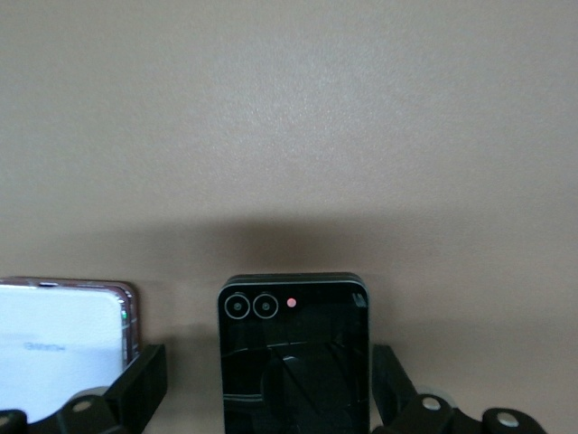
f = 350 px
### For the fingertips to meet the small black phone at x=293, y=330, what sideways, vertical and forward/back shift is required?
1.1 centimeters right; 1.6 centimeters up; 1.2 centimeters back

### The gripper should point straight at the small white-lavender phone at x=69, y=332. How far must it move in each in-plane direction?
9.6 centimeters left; 0.9 centimeters up

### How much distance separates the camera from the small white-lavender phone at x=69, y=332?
approximately 16.6 centimeters

